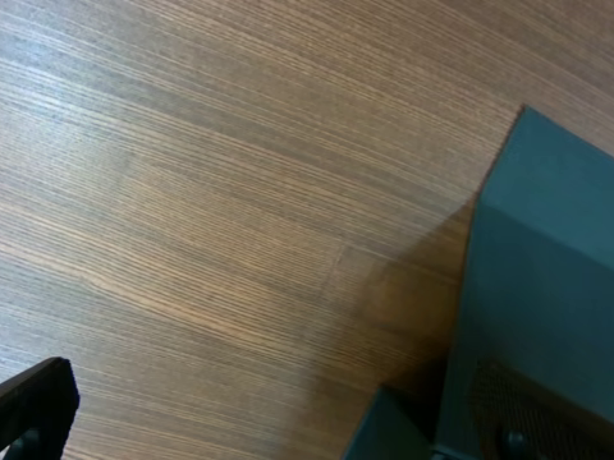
What's the camera depth reading for the point at (603,141)?
[a] 18.8 cm
[b] 34.2 cm
b
Tell me the distance from the viewpoint to the point at (367,83).
[a] 46.7 cm
[b] 29.7 cm
[c] 73.4 cm
b
How far are the point at (88,142) and the point at (367,83) from each other?
[a] 35.2 cm
[b] 63.5 cm
[c] 19.5 cm
c
From the camera, how far is the point at (64,115)?
[a] 25.9 cm
[b] 49.0 cm
a
